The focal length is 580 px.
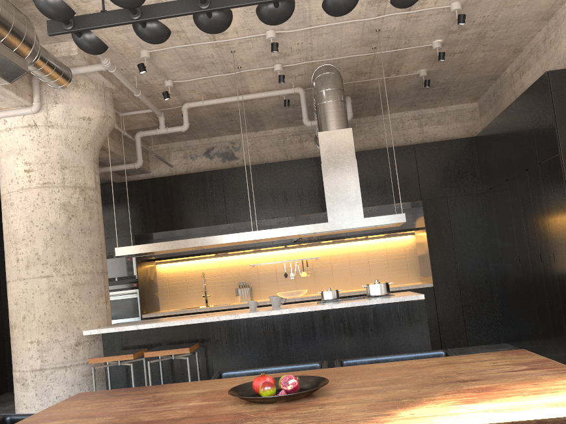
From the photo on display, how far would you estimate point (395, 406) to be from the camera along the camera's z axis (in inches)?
81.4

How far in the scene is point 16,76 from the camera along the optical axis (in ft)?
15.0

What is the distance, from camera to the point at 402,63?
7.42 meters

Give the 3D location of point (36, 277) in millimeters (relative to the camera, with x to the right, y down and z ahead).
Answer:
(-2575, 682, 5976)

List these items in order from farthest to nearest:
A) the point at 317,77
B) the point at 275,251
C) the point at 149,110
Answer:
the point at 275,251, the point at 149,110, the point at 317,77

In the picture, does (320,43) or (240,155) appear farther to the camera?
(240,155)

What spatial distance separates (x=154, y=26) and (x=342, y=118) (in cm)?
377

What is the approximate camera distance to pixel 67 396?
5870 mm

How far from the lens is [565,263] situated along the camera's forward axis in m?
5.94

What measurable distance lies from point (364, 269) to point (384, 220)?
141 inches

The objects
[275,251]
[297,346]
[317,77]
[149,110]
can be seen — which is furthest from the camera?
[275,251]

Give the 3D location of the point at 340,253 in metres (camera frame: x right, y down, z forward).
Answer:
(0.94, 0.68, 9.56)

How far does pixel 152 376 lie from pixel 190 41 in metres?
3.57

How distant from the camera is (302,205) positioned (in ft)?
28.5

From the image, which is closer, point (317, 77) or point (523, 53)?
point (317, 77)

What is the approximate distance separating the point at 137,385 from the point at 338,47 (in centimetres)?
437

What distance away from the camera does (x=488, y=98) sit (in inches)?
358

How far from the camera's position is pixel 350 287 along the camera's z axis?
31.2 feet

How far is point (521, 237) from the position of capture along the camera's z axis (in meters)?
7.13

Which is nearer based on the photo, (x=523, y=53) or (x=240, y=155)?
(x=523, y=53)

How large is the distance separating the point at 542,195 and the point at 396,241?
3393 mm

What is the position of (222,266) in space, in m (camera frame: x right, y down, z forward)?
(-1.01, 0.92, 9.68)

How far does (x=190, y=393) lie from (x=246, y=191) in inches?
241
